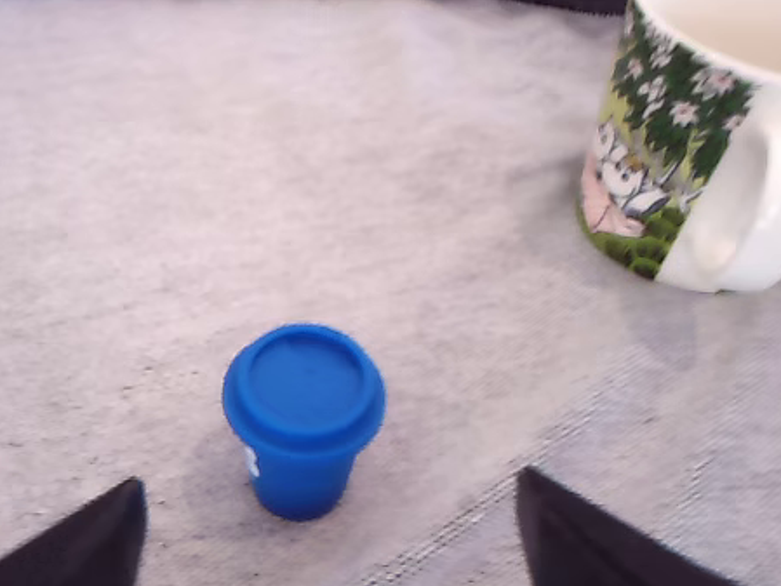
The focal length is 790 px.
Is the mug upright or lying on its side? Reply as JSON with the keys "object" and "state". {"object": "mug", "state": "upright"}
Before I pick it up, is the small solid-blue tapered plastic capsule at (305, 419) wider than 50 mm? No
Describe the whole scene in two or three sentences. A small blue tapered object with a wide rim sits on a pale grey fabric surface, between two dark, blurry gripper fingers at the bottom of the view. At the upper right is a white mug decorated with flowers, greenery and a cartoon character, partly cut off by the edge of the photo.
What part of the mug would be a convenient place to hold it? Its handle, on the right.
